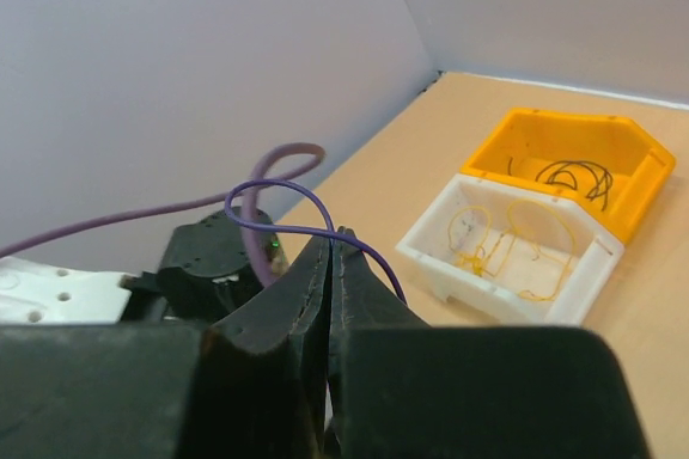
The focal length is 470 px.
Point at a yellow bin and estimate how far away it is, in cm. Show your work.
Location: (601, 161)
Endpoints: (499, 125), (655, 193)
Size in the image = √((655 − 499)² + (193 − 125)²) = 170 px
Physical size ≈ 18.1 cm
Depth = focal length × physical size ÷ size in the image = 470 × 18.1 ÷ 170 = 50.0 cm
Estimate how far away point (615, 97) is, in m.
0.623
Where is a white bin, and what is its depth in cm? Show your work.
Location: (544, 261)
Endpoints: (421, 215), (601, 287)
Size in the image = √((601 − 421)² + (287 − 215)²) = 194 px
Physical size ≈ 18.6 cm
Depth = focal length × physical size ÷ size in the image = 470 × 18.6 ÷ 194 = 45.1 cm
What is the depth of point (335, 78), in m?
0.837
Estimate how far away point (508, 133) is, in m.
0.568
